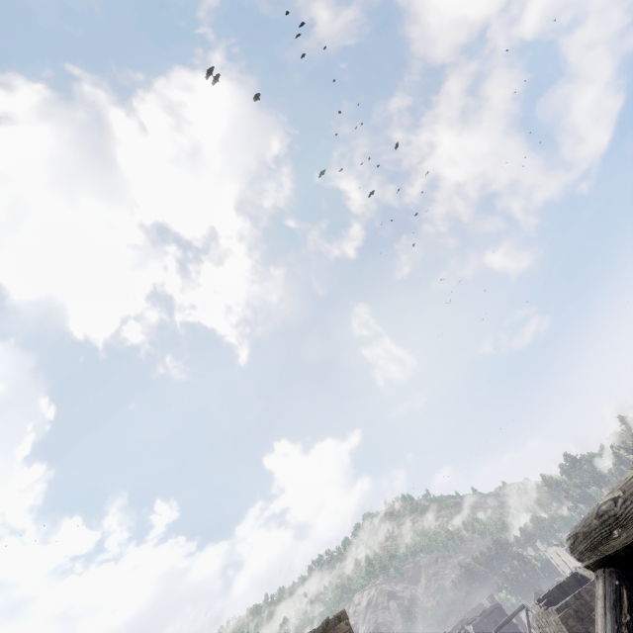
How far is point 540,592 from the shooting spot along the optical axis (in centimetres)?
6341

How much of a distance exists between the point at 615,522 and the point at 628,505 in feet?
1.18

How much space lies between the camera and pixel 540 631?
961 inches

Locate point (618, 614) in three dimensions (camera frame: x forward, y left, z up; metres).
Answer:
(2.97, -2.84, -2.80)

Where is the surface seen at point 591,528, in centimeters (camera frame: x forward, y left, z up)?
(325, -283, -218)

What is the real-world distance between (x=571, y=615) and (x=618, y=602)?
30.1m

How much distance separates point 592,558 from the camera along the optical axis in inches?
134

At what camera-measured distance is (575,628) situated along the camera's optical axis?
2153cm

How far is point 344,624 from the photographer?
55.7ft

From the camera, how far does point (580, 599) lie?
75.2ft

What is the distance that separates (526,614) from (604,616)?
52.9 metres

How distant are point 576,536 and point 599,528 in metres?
0.64

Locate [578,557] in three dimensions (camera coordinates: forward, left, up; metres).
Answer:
(3.65, -3.02, -2.78)

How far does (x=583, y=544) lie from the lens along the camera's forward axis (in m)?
3.46

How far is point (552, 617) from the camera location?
73.9 ft

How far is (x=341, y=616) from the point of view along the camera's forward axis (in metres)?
17.2

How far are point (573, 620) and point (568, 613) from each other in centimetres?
37

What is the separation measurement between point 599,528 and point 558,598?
138 feet
